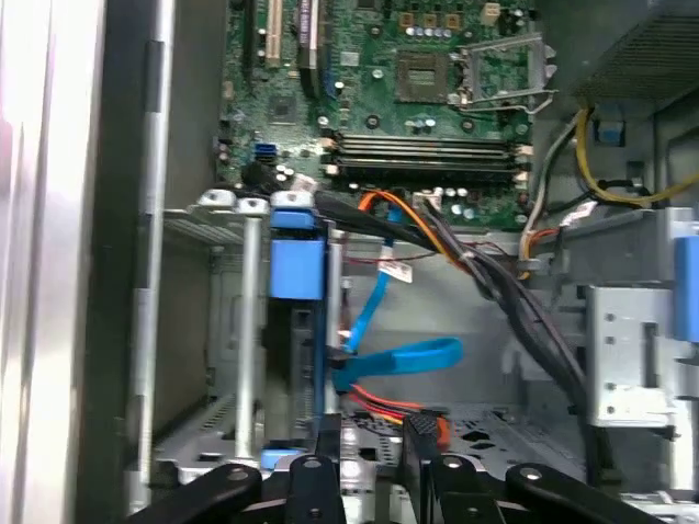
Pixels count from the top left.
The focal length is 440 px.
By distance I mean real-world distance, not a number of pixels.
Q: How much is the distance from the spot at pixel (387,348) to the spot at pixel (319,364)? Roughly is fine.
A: 6 inches
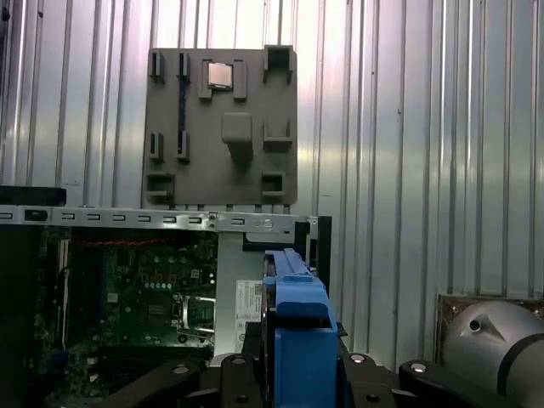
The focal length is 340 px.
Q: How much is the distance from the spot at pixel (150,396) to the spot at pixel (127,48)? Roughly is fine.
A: 20 inches
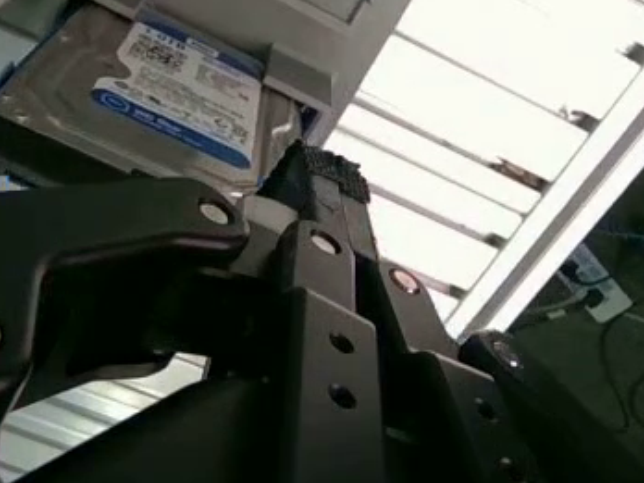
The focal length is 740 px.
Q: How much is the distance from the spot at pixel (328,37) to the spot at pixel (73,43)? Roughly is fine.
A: 5 inches
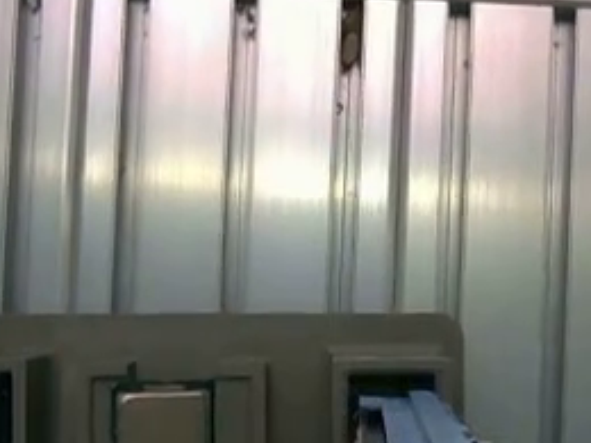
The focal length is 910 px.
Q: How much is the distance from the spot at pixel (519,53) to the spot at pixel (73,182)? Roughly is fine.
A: 7 inches
